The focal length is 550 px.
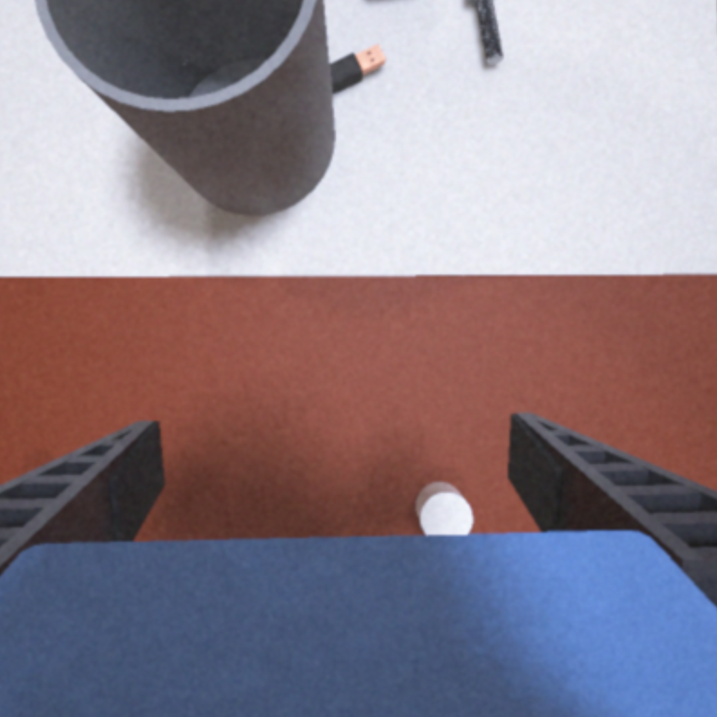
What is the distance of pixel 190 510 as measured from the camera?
25.2 centimetres

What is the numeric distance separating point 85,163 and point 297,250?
0.107 m

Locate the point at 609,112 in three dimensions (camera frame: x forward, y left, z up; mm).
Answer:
(248, -114, 112)

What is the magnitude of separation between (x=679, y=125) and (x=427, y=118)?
11.4 centimetres

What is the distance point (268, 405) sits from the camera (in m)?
0.251

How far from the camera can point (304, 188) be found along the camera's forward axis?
9.24 inches

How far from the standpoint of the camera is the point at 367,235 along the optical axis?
0.248 meters

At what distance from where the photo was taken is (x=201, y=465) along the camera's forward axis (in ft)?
0.824

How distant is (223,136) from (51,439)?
0.565 feet

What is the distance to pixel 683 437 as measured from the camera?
0.829 ft

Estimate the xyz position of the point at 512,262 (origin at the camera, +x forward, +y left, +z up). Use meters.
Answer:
(0.249, -0.069, 0.044)

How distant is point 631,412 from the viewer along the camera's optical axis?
25.2cm

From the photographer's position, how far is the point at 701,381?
0.828 ft

